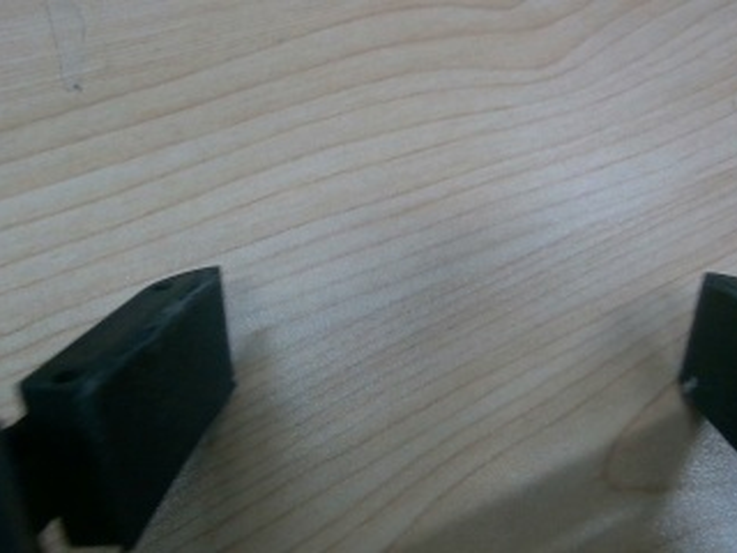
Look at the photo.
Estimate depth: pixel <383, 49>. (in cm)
Relative to the camera, pixel <383, 49> sits at a depth of 13.8 centimetres.
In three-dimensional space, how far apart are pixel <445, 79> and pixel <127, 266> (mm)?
As the crow flies, pixel <445, 79> to pixel <127, 266> is 91 millimetres.
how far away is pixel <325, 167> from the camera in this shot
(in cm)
Pixel <325, 167> is at a depth of 12.2 centimetres.
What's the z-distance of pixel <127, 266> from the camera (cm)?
In this image, the depth of pixel <127, 266> is roughly 11.4 centimetres.
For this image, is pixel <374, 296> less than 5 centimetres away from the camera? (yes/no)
no
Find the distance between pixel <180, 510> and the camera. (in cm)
The z-distance from the camera to pixel <180, 510> is 9.2 centimetres.
